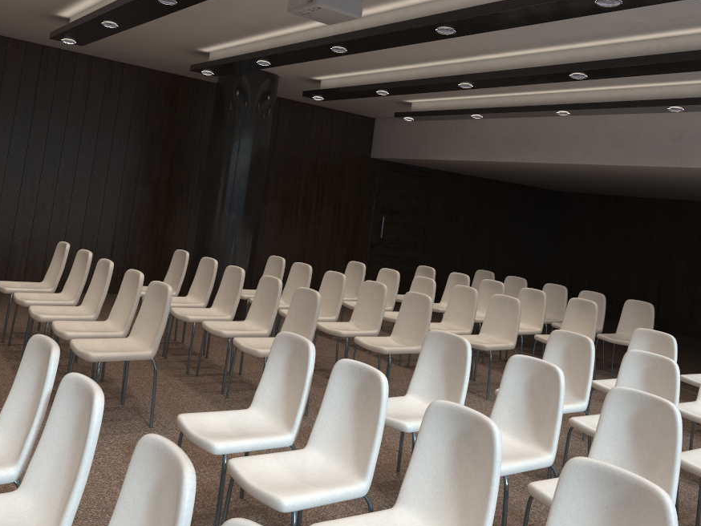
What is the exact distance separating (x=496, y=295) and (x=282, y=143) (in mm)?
5030

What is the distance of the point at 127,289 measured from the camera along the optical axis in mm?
5487

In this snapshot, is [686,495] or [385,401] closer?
[385,401]

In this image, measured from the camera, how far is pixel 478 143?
10.2 meters

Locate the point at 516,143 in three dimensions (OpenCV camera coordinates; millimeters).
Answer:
(2289, -1648, 9643)

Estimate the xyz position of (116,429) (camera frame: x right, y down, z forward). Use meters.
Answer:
(-1.49, 1.04, 4.67)

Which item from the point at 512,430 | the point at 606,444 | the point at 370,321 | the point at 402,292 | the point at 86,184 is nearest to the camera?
the point at 606,444

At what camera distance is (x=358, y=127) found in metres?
11.9

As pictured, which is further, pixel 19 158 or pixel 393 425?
pixel 19 158

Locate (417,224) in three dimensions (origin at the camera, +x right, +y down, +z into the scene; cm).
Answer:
(123, -71, 1303)

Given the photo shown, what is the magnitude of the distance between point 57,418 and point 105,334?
2680mm

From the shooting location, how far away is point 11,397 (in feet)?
9.95

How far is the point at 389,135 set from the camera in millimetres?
11758

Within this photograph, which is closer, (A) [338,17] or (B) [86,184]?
(A) [338,17]

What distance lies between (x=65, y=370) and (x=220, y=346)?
6.09 feet

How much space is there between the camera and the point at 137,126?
9.55 metres

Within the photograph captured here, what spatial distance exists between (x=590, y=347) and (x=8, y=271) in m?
7.09

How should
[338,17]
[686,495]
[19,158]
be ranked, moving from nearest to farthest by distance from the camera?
[338,17] < [686,495] < [19,158]

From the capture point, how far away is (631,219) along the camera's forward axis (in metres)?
14.2

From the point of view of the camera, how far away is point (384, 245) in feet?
41.5

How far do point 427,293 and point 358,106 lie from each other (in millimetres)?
4009

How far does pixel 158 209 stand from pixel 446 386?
260 inches

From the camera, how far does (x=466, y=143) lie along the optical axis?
10.4m
